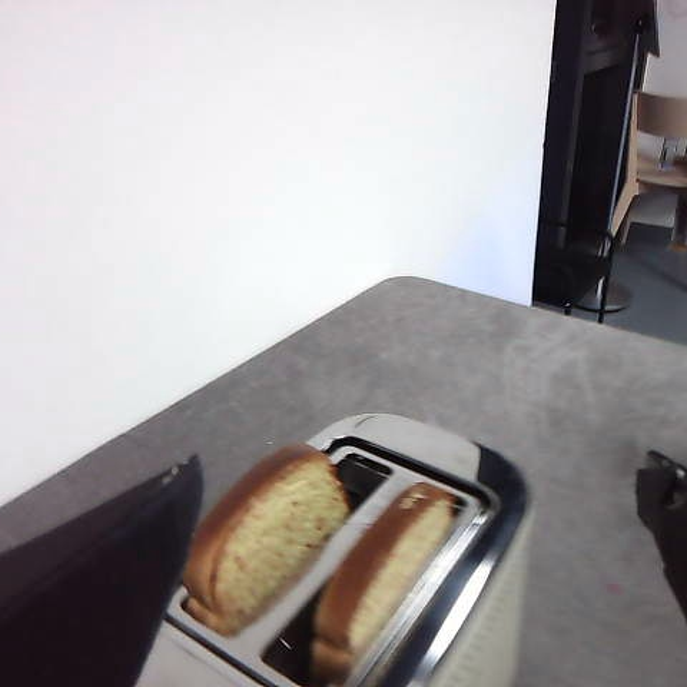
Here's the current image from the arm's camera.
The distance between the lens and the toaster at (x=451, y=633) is 31.4 cm.
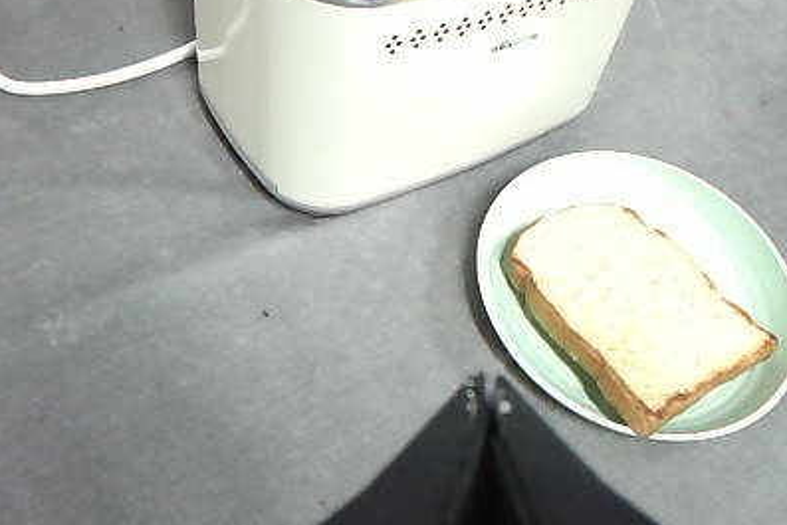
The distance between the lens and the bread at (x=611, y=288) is 52.8 cm.
